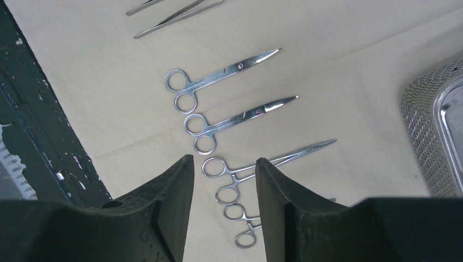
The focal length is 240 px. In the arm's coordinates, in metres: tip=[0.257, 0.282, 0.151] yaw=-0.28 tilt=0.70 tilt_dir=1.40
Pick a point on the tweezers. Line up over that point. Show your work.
Tweezers: at (179, 16)
Spot straight below the gripper: (235, 128)
Gap right in the image ≈ -0.063 m
Gap up in the image ≈ 0.125 m
Image right, in the arm's axes = (cos(yaw), sin(yaw)) = (cos(-0.28), sin(-0.28)) = (0.961, -0.276)
Image up, in the arm's axes = (-sin(yaw), cos(yaw)) = (0.276, 0.961)
Move = gap right × image right + gap up × image up = -0.063 × (0.961, -0.276) + 0.125 × (0.276, 0.961) = (-0.026, 0.138) m
New position = tip + move = (0.257, 0.282) + (-0.026, 0.138) = (0.231, 0.420) m
Length of the move = √((-0.026)² + 0.138²) = 0.140 m
Lined up before moving (within 0.02 m)? 0.140 ≥ 0.02, so no
